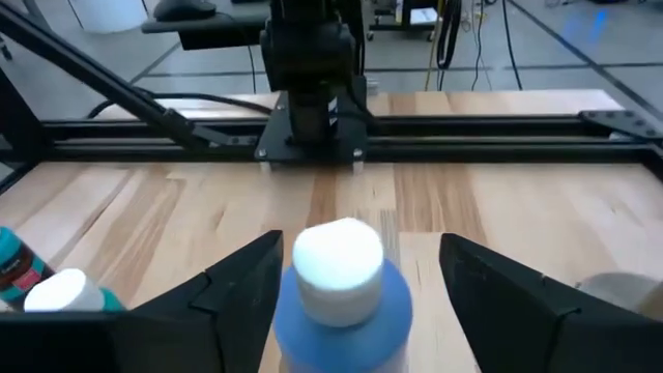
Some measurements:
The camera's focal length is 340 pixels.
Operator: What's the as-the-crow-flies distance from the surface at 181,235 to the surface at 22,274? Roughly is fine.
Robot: 12 centimetres
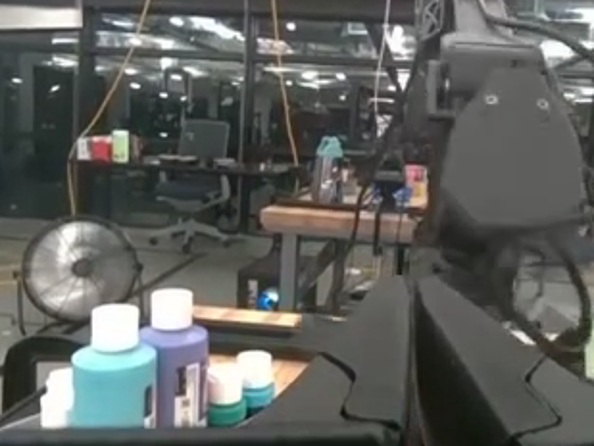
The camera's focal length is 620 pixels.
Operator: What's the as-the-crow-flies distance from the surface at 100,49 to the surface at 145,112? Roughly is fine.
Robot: 59 centimetres
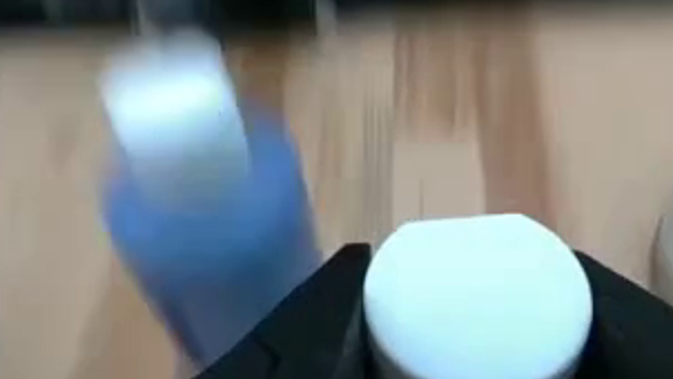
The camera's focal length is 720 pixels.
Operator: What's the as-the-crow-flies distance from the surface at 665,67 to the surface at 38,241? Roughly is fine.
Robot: 34 centimetres
